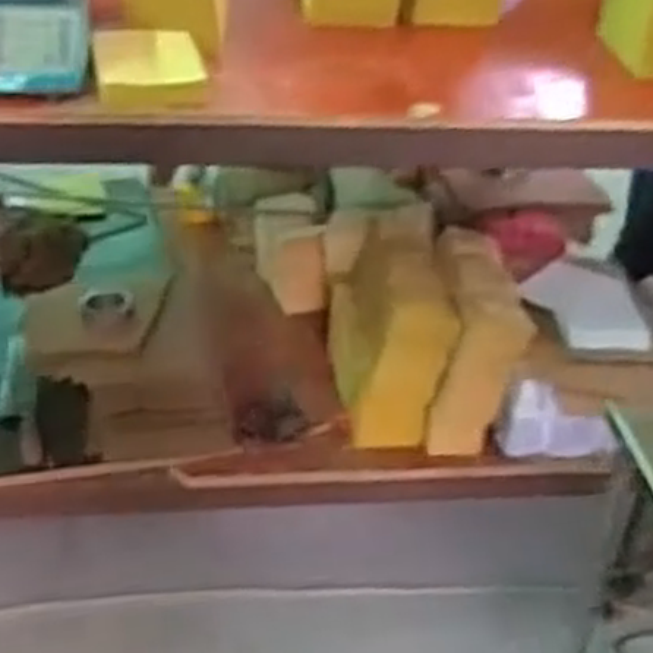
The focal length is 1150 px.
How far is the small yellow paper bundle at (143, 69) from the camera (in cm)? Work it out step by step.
Edge pixels: (93, 69), (208, 69)
Physical span ≈ 13.2 cm
Span in pixels = 208 − 93 = 115 px
Depth = focal length × physical span ÷ span in pixels = 1150 × 13.2 ÷ 115 = 132.0 cm
